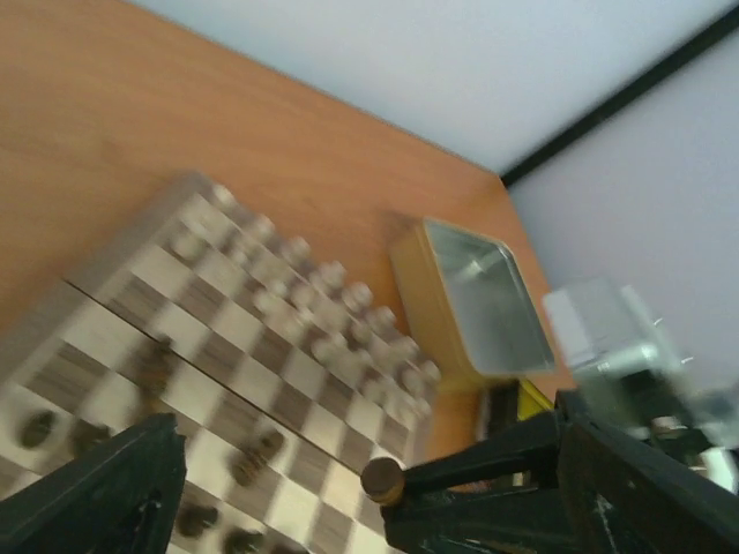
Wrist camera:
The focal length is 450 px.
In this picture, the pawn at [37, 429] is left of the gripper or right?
That's left.
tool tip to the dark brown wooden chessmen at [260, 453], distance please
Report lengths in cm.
roughly 21.3 centimeters
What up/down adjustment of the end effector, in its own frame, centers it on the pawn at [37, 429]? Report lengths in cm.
Go 8.6 centimeters down.
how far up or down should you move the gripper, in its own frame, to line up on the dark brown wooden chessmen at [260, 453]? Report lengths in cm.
You'd move 14.7 centimeters down.
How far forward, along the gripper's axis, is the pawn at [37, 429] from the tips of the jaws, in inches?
3.6 inches more.
